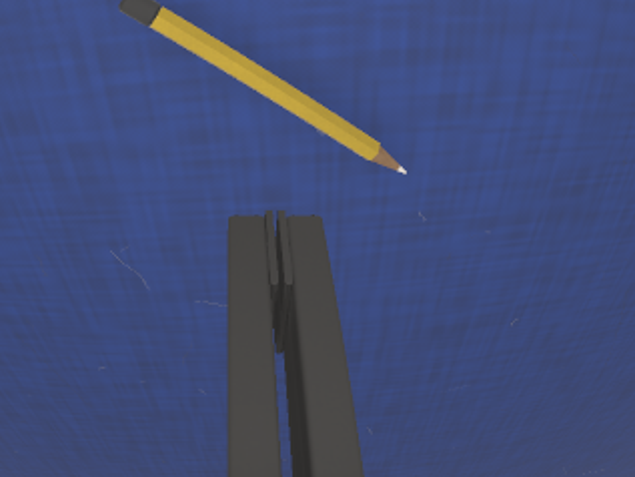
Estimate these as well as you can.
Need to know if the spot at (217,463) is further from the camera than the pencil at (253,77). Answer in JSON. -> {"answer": true}
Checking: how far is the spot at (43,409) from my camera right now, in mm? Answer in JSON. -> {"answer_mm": 294}
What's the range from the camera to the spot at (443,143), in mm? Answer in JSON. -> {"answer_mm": 184}
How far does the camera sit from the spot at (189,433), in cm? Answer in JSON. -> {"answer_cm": 31.6}
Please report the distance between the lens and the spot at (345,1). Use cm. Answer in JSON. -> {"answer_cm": 14.5}
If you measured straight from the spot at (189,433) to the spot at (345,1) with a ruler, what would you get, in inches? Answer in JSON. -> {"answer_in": 10.5}
